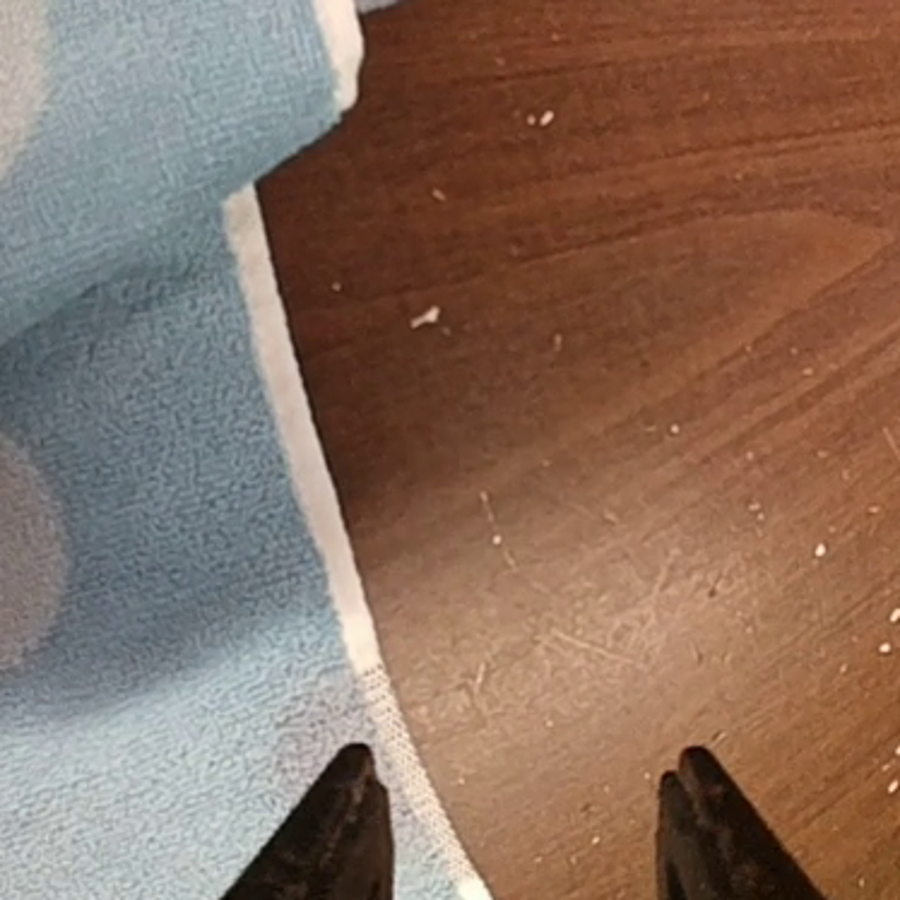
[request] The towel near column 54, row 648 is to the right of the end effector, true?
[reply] No
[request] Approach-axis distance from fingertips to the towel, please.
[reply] About 2.4 cm.
